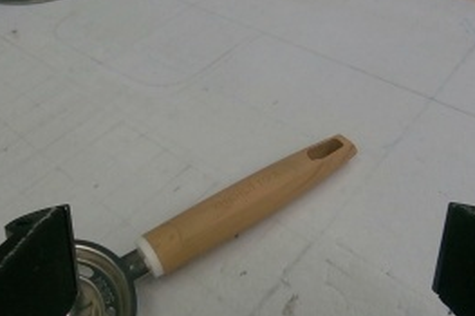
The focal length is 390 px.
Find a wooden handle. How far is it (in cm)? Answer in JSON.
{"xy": [214, 221], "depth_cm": 17.3}
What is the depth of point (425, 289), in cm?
16.2
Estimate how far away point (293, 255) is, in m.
0.178
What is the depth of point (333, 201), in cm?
19.4
